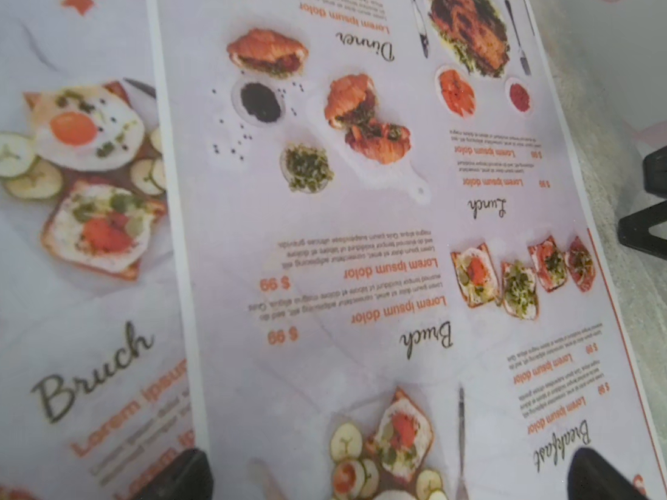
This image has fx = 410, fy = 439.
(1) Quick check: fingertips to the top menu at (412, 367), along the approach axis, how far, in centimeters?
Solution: 4.6 cm
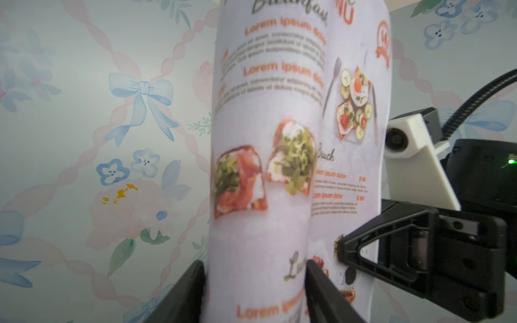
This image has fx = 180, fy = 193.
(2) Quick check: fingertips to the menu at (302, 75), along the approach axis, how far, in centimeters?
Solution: 1.7 cm
